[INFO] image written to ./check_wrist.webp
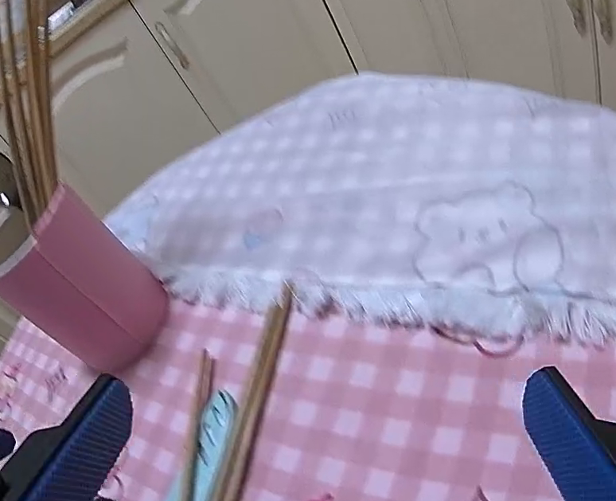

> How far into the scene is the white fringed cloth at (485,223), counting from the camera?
24 centimeters
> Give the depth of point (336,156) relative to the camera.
33 centimeters
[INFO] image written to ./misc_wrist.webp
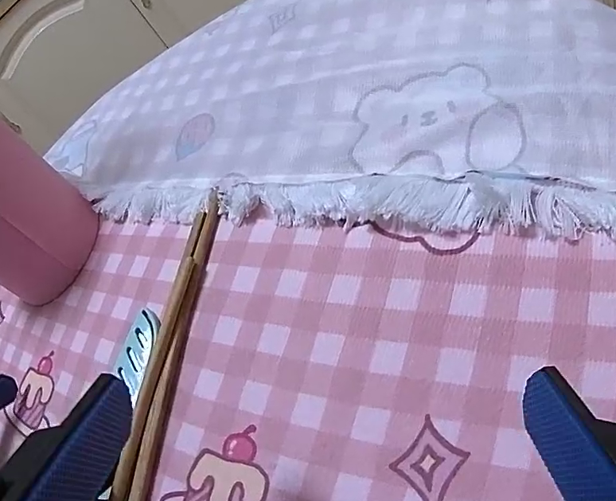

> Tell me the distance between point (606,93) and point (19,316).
35 centimeters
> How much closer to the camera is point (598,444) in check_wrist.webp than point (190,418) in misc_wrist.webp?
11 centimeters
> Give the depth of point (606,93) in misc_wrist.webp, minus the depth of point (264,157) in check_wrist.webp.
-20 centimeters
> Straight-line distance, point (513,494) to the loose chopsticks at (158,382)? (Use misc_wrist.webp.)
15 centimeters
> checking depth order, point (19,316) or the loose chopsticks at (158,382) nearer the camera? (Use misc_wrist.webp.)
The loose chopsticks at (158,382)
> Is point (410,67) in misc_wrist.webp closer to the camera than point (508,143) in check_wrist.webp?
Yes
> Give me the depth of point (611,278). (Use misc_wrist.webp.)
14 centimeters
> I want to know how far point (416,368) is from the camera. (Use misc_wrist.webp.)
16 centimeters
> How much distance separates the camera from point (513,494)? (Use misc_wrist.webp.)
12 centimeters
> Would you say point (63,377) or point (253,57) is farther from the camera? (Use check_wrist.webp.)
Point (253,57)
